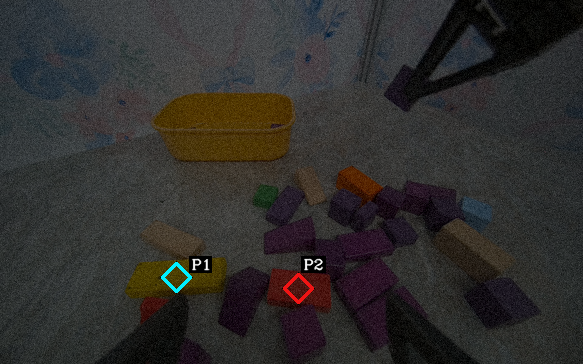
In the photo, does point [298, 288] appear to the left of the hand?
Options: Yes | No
No
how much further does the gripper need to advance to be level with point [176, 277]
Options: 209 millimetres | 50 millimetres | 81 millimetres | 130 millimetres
81 millimetres
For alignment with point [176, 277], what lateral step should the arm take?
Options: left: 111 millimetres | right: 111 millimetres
left: 111 millimetres
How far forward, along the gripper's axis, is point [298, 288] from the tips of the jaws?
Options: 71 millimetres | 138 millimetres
71 millimetres
